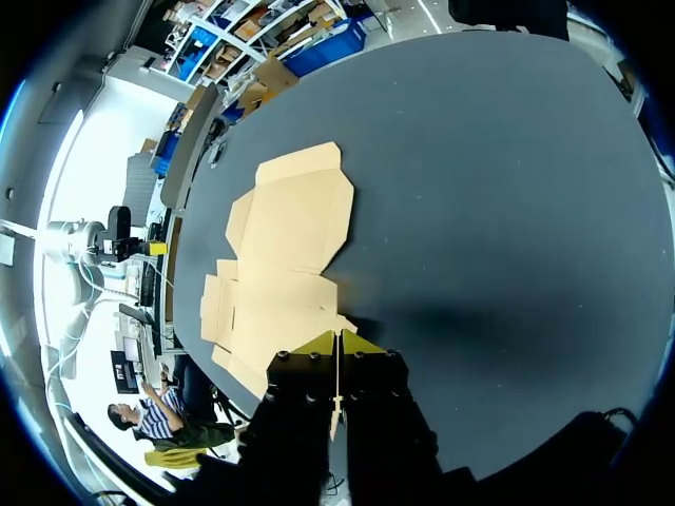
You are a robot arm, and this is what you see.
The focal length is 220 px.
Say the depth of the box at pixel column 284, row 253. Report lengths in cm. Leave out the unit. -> 30.1
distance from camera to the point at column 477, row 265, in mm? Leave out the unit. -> 167
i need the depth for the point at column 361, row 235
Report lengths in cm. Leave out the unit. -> 23.8
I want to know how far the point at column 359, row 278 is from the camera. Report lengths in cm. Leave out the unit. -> 23.1
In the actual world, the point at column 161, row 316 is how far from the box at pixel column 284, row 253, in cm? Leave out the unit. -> 132.0
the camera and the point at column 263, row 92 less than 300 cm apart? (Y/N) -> Y.
